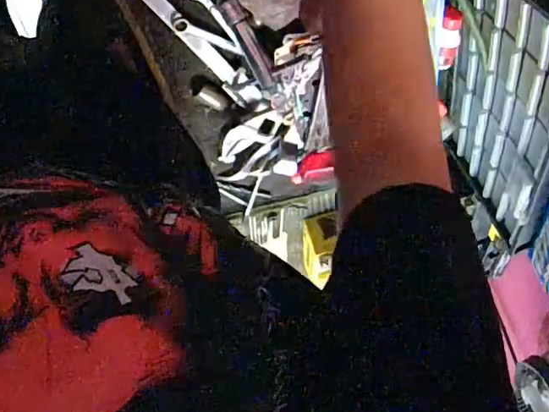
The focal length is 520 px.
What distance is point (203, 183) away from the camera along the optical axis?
0.458 metres

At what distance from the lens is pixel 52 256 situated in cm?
25.5

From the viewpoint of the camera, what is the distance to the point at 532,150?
0.501 meters

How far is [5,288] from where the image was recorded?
0.256 metres

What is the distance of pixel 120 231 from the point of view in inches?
11.45

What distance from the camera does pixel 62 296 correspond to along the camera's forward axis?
0.241 meters

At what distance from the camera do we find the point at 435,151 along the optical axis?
0.338 meters
